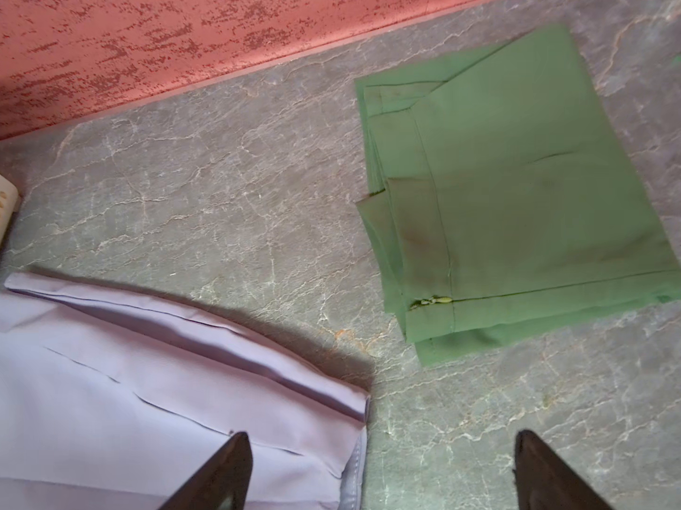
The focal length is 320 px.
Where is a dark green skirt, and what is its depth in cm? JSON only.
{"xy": [519, 203], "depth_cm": 23.8}
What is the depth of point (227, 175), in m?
0.335
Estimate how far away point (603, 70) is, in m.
0.288
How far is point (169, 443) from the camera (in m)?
0.274
